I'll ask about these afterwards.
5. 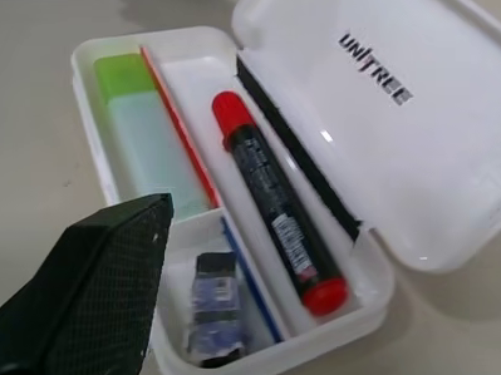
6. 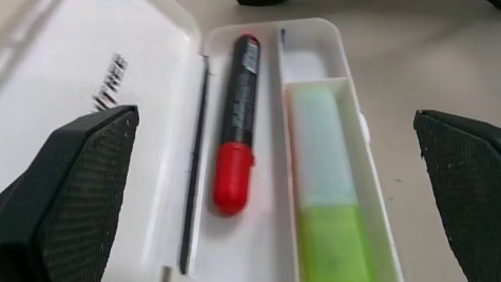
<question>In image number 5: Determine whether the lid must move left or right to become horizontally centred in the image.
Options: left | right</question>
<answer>left</answer>
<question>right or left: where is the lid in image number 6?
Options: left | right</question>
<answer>left</answer>
